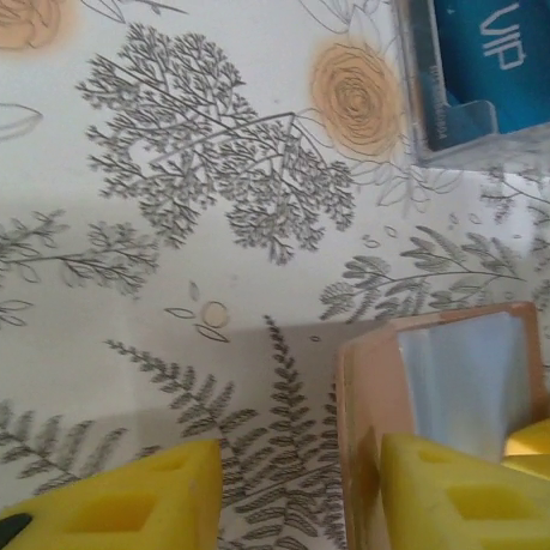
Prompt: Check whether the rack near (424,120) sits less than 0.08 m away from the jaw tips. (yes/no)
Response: No.

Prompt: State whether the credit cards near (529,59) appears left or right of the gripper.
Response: Right.

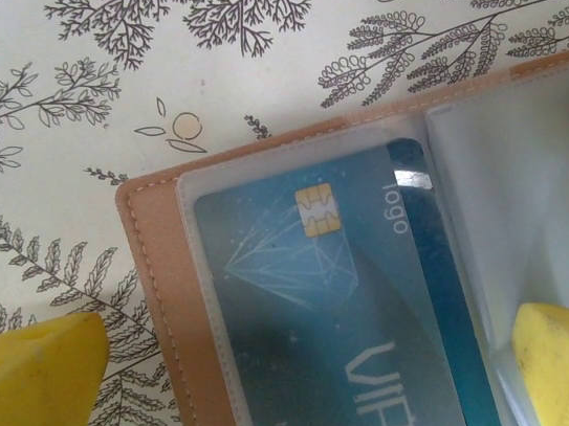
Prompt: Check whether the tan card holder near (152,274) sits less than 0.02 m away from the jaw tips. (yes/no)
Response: No.

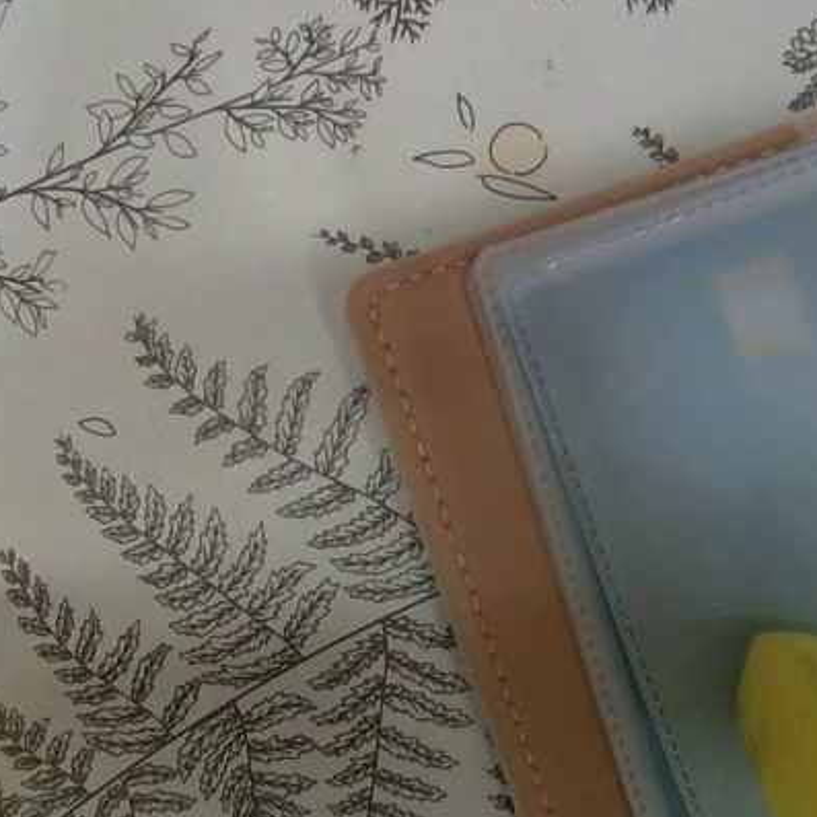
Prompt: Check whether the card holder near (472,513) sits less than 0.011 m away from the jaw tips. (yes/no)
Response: No.

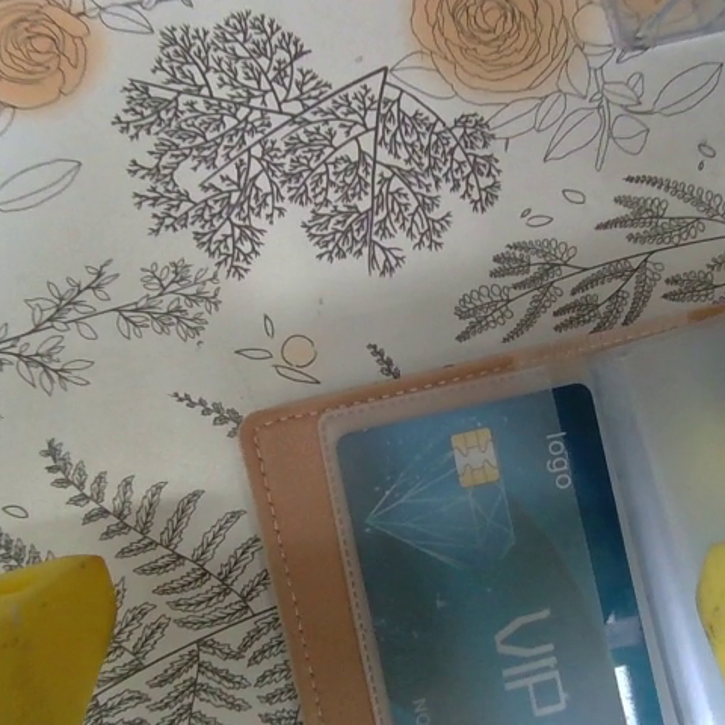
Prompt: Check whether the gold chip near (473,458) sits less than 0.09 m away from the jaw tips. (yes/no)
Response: Yes.

